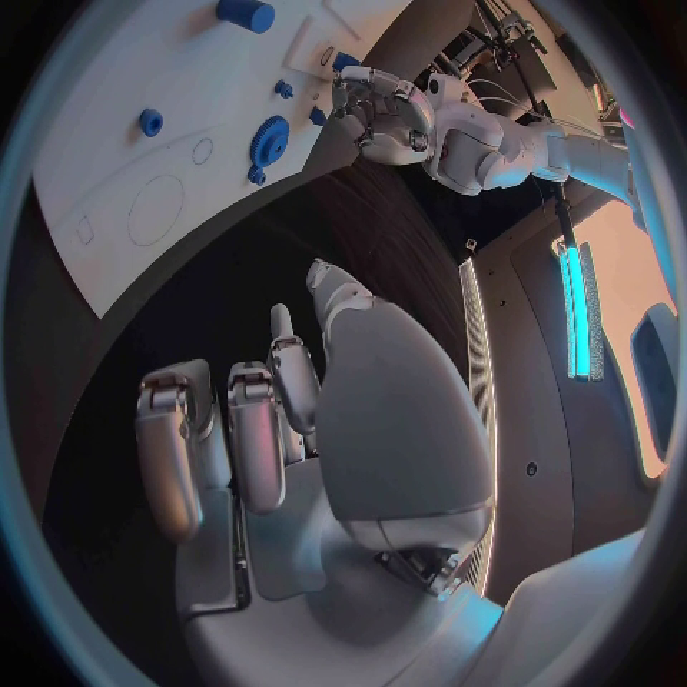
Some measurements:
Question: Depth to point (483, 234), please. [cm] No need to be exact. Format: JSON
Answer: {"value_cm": 211}

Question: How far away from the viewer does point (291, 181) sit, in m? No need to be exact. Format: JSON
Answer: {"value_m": 0.39}

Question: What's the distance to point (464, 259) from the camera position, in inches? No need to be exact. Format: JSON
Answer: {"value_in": 93}

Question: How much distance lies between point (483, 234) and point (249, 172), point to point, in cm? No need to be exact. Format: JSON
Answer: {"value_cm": 307}

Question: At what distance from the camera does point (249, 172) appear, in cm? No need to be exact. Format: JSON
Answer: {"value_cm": 21}

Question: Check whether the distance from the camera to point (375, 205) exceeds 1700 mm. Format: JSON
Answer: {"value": false}

